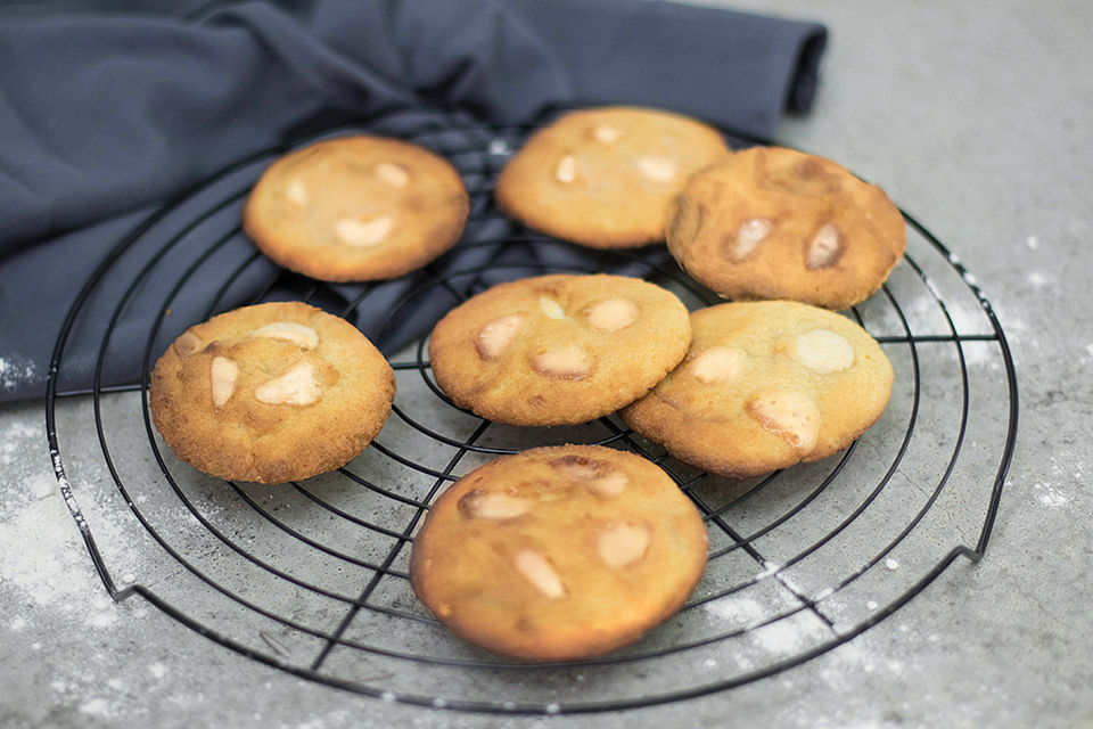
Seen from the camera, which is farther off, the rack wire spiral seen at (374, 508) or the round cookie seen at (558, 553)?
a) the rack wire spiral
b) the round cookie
a)
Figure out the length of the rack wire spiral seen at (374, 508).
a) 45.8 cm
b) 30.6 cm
b)
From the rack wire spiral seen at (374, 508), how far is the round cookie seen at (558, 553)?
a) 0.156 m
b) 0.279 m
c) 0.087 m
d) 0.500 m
c)
